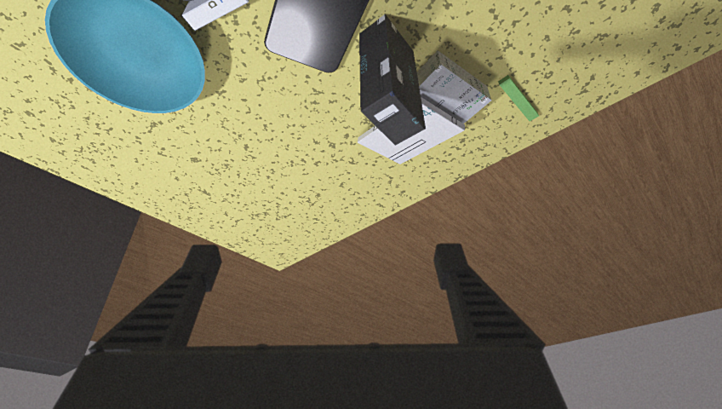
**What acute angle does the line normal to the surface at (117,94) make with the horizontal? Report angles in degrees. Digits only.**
34

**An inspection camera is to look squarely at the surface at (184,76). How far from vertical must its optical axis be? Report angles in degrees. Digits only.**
39

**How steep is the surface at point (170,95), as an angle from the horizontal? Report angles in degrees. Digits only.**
48

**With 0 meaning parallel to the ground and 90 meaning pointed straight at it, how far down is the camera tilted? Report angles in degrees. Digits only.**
37

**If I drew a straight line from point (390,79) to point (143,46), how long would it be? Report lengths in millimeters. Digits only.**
237

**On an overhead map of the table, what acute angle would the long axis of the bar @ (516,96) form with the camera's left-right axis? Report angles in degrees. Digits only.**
46

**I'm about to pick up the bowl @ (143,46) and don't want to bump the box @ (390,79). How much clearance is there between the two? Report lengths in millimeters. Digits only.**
137

